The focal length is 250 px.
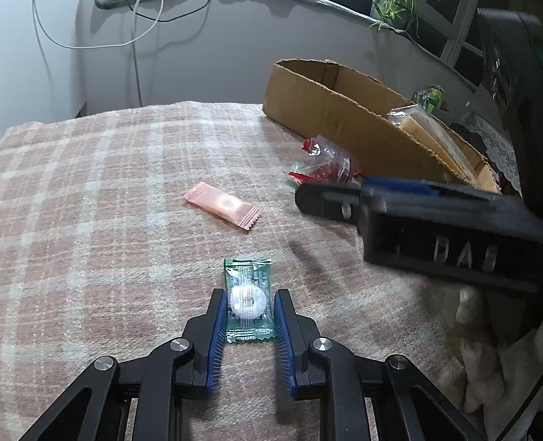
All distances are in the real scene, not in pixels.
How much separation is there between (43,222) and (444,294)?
0.942ft

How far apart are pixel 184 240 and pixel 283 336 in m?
0.080

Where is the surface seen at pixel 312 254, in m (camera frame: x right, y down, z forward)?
(0.025, 0.021, 0.151)

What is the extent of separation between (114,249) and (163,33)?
58.1 centimetres

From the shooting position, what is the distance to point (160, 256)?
0.125 meters

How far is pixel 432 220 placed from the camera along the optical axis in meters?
0.059

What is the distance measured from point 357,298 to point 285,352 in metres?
0.072

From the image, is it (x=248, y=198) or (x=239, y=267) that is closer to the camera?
(x=239, y=267)

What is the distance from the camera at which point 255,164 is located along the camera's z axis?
0.197 m

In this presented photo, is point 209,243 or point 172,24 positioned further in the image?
point 172,24

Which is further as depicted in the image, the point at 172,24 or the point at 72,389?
the point at 172,24

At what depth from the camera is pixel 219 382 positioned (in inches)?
3.54

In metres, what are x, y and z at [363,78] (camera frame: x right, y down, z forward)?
(0.134, -0.204, 0.304)

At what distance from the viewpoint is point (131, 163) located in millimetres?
166

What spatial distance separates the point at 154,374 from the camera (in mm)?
56

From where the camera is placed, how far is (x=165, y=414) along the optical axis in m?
0.043

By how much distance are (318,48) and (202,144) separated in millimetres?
602

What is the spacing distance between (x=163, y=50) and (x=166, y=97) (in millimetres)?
133

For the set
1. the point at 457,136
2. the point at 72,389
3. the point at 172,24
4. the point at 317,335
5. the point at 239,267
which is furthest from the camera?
the point at 172,24

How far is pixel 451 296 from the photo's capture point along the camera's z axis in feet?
0.503

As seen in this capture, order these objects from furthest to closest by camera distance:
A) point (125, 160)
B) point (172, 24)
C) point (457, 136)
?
1. point (172, 24)
2. point (457, 136)
3. point (125, 160)

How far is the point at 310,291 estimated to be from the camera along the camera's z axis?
134mm

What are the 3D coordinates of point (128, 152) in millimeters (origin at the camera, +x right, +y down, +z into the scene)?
(-112, -56, 174)
